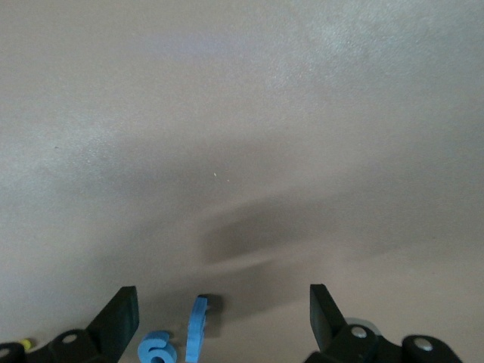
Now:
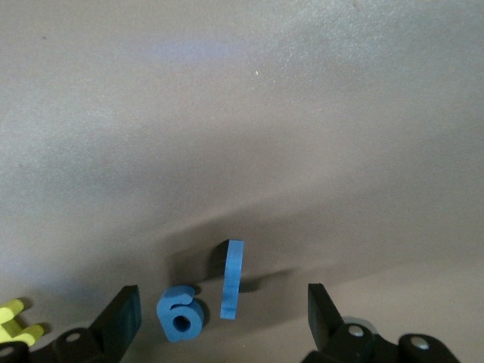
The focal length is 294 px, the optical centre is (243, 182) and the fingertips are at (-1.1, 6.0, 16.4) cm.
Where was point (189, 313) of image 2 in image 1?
[163, 354]
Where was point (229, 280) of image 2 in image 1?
[192, 334]
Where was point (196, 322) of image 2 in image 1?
[169, 361]
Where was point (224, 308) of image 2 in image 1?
[188, 354]
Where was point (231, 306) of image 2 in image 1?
[193, 353]
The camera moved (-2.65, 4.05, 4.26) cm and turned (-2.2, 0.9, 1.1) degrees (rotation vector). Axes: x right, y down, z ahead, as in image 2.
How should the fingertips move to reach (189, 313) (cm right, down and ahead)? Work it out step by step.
Same point in image 1: (163, 354)
Lens distortion: small, but there's too little parallax to triangulate reliably
Depth: about 16.7 cm
Right of the camera = (x - centre x) * depth / focal length = (189 - 243) * 16.7 / 294 = -3.1 cm
Down from the camera = (y - centre y) * depth / focal length = (313 - 182) * 16.7 / 294 = 7.4 cm
Offset = (right, down, depth) - fingertips = (-3.1, 7.4, 16.7) - (-1.1, 6.0, 16.4) = (-2.0, 1.4, 0.3) cm
Between the fingers? maybe
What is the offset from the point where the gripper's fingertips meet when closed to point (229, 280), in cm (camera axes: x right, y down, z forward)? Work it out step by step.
Same point in image 1: (192, 334)
Lens distortion: small
With the camera's turn undone = (192, 334) rotated by (2.2, -0.9, -1.1) degrees = (191, 321)
Shift in y = 321 - 280 = 41 px
Pixels from centre = 321 - 182 = 139 px
Depth = (focal length * move down - pixels from centre * move ahead) / shift = (294 * 4.05 - 139 * 4.26) / 41 = (1190.7 - 592.14) / 41 = 598.56 / 41 = 14.6 cm
Right of the camera = (x - centre x) * depth / focal length = (229 - 243) * 14.6 / 294 = -0.7 cm
Down from the camera = (y - centre y) * depth / focal length = (280 - 182) * 14.6 / 294 = 4.9 cm
Offset = (right, down, depth) - fingertips = (-0.7, 4.9, 14.6) - (-1.1, 6.0, 16.4) = (0.4, -1.1, -1.8) cm
Between the fingers? maybe
